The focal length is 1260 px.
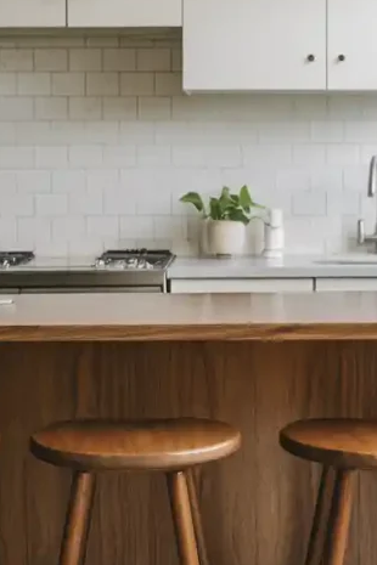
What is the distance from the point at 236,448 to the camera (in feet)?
8.55

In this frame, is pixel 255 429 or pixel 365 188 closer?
pixel 255 429

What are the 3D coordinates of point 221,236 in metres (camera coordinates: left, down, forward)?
(-0.13, -0.18, 4.99)

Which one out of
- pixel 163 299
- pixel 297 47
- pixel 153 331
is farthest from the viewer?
pixel 297 47

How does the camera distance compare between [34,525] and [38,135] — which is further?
[38,135]

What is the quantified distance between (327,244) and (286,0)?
3.35 feet

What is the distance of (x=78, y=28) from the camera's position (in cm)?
494

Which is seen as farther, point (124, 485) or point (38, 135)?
point (38, 135)

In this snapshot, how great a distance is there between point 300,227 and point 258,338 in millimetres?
2572

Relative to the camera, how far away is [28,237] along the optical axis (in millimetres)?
5199

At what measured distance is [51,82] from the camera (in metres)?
5.18

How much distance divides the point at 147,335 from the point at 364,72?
2.45m

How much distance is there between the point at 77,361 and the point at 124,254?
191 centimetres

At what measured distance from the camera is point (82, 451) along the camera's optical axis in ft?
8.25

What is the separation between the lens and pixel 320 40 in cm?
478

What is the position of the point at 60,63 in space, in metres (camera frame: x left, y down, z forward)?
(0.52, -0.89, 5.18)

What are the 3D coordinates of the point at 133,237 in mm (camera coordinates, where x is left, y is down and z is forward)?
(226, -185, 5203)

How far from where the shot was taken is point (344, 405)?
2972 mm

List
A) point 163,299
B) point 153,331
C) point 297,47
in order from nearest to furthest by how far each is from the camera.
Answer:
point 153,331 < point 163,299 < point 297,47

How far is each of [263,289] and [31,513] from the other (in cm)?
172

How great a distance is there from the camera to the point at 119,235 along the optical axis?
17.1ft

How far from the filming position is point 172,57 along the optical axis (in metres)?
5.15

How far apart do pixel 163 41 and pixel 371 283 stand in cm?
138
